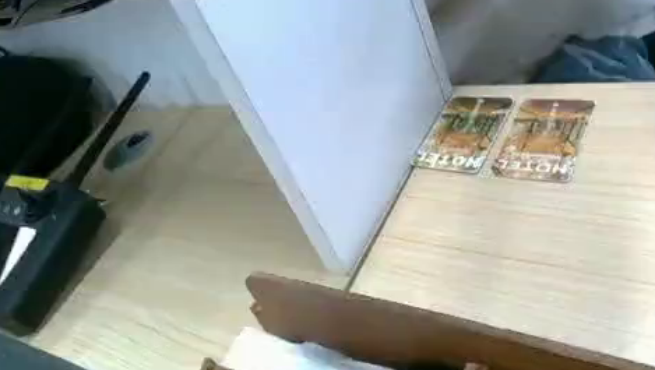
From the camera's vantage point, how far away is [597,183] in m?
0.400

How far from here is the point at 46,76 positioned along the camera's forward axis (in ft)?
2.276

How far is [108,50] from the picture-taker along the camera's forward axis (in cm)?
67.9

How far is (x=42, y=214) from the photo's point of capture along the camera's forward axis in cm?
52.2

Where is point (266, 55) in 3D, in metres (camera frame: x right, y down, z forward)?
(-0.034, -0.071, 0.328)

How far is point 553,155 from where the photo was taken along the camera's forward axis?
0.428 metres

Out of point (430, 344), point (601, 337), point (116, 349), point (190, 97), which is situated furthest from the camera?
point (190, 97)

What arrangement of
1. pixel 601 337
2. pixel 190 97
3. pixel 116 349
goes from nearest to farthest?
pixel 601 337 < pixel 116 349 < pixel 190 97

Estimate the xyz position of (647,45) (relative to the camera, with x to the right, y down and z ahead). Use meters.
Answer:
(0.413, -0.182, 0.810)

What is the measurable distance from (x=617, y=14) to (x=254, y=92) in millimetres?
626

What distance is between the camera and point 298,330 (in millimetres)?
246

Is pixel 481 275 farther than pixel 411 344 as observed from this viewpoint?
Yes

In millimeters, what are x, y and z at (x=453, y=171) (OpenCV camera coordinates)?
(90, -11, 451)

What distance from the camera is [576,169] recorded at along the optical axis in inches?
16.27

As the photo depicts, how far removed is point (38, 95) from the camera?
676mm

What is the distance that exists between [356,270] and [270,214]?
0.110 metres

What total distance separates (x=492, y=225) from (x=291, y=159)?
0.142 metres

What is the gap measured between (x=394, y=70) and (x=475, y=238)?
0.132 meters

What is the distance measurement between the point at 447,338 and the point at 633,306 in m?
0.181

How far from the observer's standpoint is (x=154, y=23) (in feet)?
2.028

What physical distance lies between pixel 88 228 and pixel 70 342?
10.6cm
